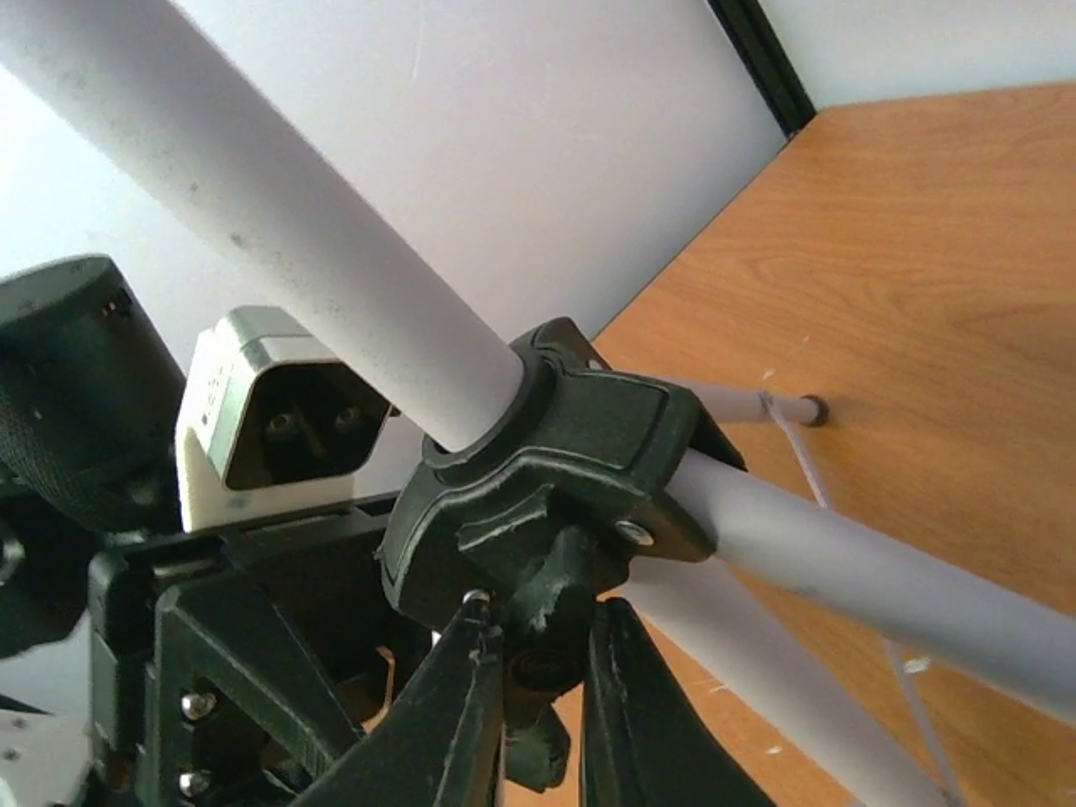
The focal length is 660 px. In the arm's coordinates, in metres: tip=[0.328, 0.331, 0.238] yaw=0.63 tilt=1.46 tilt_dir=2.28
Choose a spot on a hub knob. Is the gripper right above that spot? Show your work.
Hub knob: pixel (550, 609)
Spot straight below the gripper: (547, 624)
Error right in the picture: about 0.007 m
Error up in the picture: about -0.006 m, after correcting for the viewing angle (in raw pixels, the point is above the landing spot)
Picture right, in the arm's axes = (cos(yaw), sin(yaw)) = (cos(0.63), sin(0.63)) = (0.808, 0.589)
Picture up, in the arm's axes = (-sin(yaw), cos(yaw)) = (-0.589, 0.808)
Move = error right * picture right + error up * picture up = 0.007 * (0.808, 0.589) + (-0.006) * (-0.589, 0.808) = (0.009, -0.001) m
New position = tip + move = (0.328, 0.331) + (0.009, -0.001) = (0.337, 0.330) m
Length of the move = sqrt(0.009^2 + (-0.001)^2) = 0.009 m
Lined up (within 0.02 m)? 0.009 < 0.02, so yes
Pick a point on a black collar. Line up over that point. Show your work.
Black collar: pixel (538, 488)
Spot straight below the gripper: (547, 624)
Error right in the picture: about 0.009 m
Error up in the picture: about 0.011 m
Picture right, in the arm's axes = (cos(yaw), sin(yaw)) = (cos(0.63), sin(0.63)) = (0.808, 0.589)
Picture up, in the arm's axes = (-sin(yaw), cos(yaw)) = (-0.589, 0.808)
Move = error right * picture right + error up * picture up = 0.009 * (0.808, 0.589) + 0.011 * (-0.589, 0.808) = (0.001, 0.014) m
New position = tip + move = (0.328, 0.331) + (0.001, 0.014) = (0.329, 0.345) m
Length of the move = sqrt(0.001^2 + 0.014^2) = 0.014 m
Lined up already (within 0.02 m)? 0.014 < 0.02, so yes
